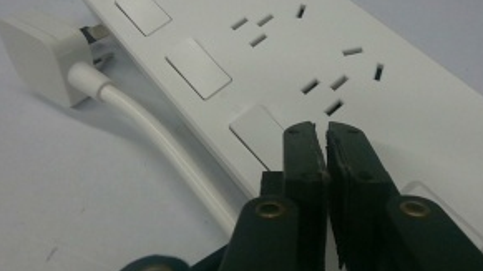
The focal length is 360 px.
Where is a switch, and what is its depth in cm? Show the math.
Position in the image: (258, 132)
Endpoints: (251, 150), (277, 125)
Size in pixels = √((277 − 251)² + (150 − 125)²) = 36 px
Physical size ≈ 1.3 cm
Depth = focal length × physical size ÷ size in pixels = 360 × 1.3 ÷ 36 = 13.0 cm
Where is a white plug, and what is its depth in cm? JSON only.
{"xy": [40, 57], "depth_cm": 14.8}
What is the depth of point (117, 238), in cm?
14.1
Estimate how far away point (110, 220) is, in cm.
14.4
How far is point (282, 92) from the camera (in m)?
0.137
